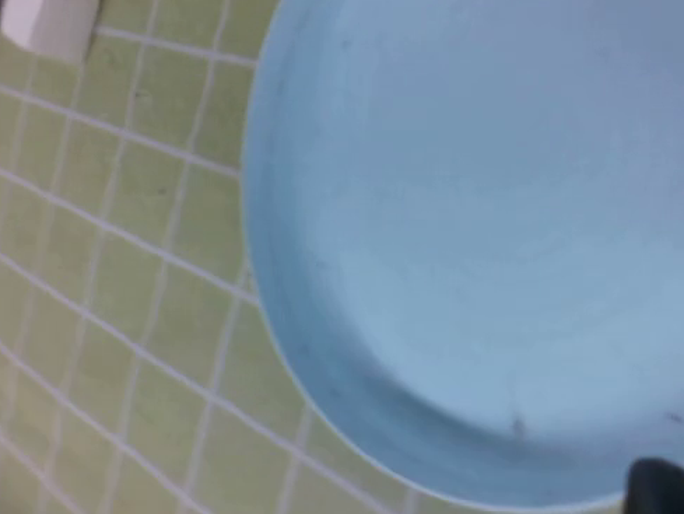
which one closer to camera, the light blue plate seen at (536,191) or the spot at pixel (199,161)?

light blue plate seen at (536,191)

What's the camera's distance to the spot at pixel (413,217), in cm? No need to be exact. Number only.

25

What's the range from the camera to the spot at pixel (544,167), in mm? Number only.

222

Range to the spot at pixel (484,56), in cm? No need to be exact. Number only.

24

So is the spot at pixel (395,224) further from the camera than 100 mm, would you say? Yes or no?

Yes

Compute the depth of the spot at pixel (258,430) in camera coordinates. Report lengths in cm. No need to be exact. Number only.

29

